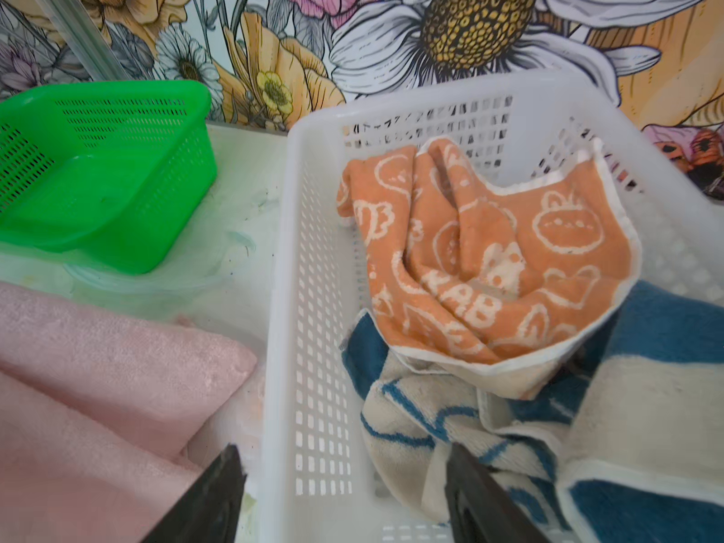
Tell me by how much the spot at 580,167 is farther from the camera than the spot at 433,400. No need to be exact.
3 inches
Tell me by how much the spot at 232,112 is farther from the camera than the spot at 575,307. No need to be exact.
14 inches
Am I right that the spot at 493,292 is closer to the camera than the spot at 370,350, or not? Write 1 for yes and 0 for no.
1
How far are the spot at 575,307 and the spot at 433,400 from each other? No need to be exact.
4 inches
Given 20 inches, is the spot at 688,17 nearer the camera than that? Write 1 for yes and 0 for no.
1
How far is the spot at 370,350 from the spot at 580,167? No need to be exact.
9 inches
how far apart the spot at 688,17 and the spot at 232,112
No need to be exact.
22 inches
